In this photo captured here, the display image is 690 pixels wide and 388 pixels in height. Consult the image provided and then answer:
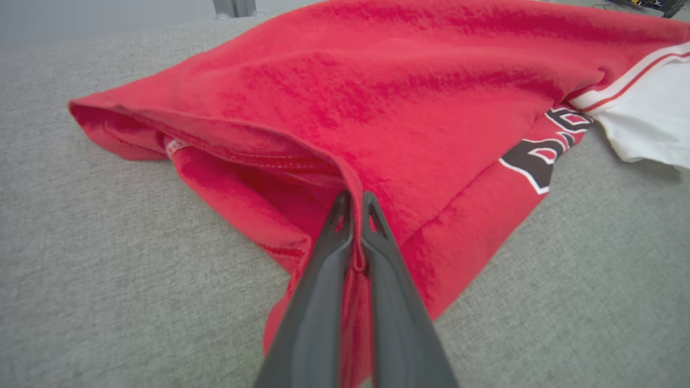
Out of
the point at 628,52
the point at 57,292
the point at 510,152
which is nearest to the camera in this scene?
the point at 57,292

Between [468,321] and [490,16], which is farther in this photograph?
[490,16]

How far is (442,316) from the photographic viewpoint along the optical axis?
112 mm

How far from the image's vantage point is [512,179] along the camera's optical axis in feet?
0.436

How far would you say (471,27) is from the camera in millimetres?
190

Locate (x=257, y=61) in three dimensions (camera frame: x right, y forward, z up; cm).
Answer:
(-4.6, 13.9, 6.6)

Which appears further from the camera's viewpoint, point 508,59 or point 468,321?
point 508,59

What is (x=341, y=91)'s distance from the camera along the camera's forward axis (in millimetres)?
138

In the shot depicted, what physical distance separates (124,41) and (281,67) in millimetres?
174

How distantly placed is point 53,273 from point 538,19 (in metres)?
0.330

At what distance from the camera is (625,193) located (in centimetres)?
16.6

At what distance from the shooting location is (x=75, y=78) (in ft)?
0.560

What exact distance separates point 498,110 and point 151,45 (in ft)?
0.857

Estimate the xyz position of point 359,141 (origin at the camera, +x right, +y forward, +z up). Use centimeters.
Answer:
(0.8, 13.3, 2.2)

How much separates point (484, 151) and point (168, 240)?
0.531 feet

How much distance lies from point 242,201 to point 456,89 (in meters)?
0.137

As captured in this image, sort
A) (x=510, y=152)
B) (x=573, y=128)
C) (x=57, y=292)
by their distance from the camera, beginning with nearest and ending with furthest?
(x=57, y=292) < (x=510, y=152) < (x=573, y=128)

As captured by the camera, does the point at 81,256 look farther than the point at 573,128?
No

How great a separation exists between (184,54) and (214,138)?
5.26 inches

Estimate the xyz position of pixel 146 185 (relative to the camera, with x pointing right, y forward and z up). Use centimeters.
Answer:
(-9.8, 12.9, 0.0)

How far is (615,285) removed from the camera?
13.1 cm

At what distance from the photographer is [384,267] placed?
0.230 feet

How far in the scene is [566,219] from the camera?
0.147 metres
